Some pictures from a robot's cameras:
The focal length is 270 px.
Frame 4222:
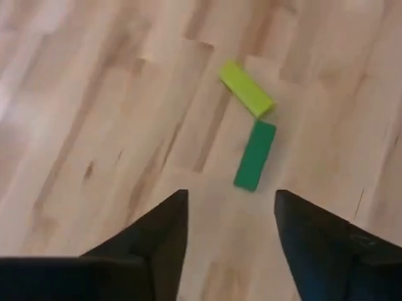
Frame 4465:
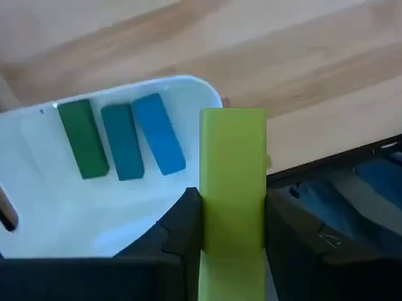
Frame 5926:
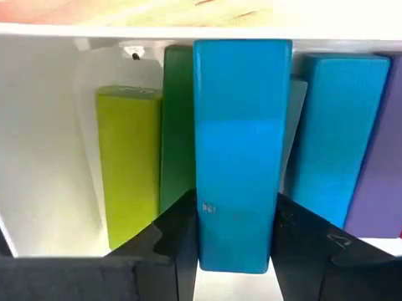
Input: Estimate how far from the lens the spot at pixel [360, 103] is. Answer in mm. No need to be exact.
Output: Roughly 90 mm
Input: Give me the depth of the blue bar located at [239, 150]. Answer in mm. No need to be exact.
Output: Roughly 75 mm
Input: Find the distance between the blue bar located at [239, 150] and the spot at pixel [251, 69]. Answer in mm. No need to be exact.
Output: Roughly 22 mm
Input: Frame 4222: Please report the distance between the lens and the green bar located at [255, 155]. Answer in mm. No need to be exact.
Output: Roughly 289 mm
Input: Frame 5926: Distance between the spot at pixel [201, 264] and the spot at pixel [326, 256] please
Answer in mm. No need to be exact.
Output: Roughly 45 mm
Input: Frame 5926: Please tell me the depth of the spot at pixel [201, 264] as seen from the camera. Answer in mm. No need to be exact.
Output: Roughly 91 mm
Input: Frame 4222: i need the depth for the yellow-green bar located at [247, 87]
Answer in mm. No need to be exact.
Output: Roughly 308 mm
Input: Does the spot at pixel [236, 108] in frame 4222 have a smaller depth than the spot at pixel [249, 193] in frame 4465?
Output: No
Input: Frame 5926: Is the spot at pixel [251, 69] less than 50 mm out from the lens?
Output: No
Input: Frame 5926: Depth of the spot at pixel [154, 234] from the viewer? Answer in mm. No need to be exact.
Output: Roughly 69 mm
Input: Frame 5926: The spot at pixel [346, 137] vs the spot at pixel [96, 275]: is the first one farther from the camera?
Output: Yes
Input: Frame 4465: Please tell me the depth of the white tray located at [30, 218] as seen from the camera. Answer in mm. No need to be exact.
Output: Roughly 262 mm
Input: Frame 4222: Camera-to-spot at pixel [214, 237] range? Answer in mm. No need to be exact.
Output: Roughly 287 mm
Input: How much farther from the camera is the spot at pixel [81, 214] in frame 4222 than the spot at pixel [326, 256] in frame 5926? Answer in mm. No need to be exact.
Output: 255 mm
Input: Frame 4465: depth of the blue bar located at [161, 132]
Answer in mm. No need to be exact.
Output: Roughly 252 mm
